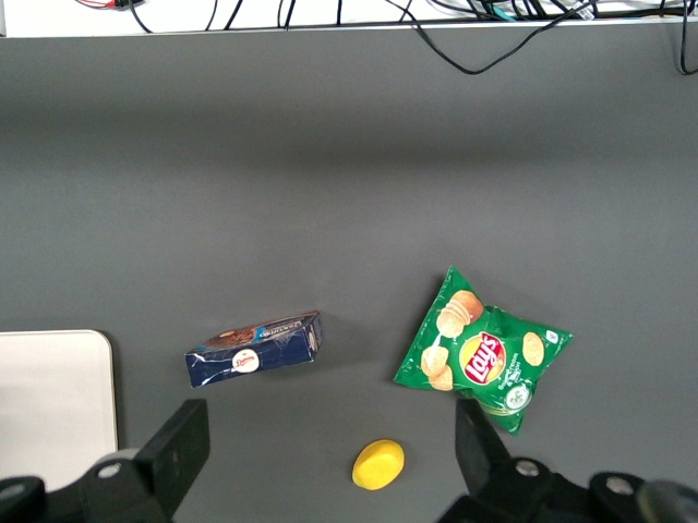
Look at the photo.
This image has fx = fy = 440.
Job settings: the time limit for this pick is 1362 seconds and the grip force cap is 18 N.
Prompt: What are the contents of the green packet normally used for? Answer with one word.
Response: Eating

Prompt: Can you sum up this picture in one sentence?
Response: A gray surface holds a dark blue box, a green Lay's bag, a yellow lemon-like object and part of a white tray or board, with black gripper parts at the bottom and cables along the top.

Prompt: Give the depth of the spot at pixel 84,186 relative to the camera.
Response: 62.1 centimeters.

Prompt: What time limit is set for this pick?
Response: 1362 seconds

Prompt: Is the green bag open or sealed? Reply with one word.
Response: Sealed

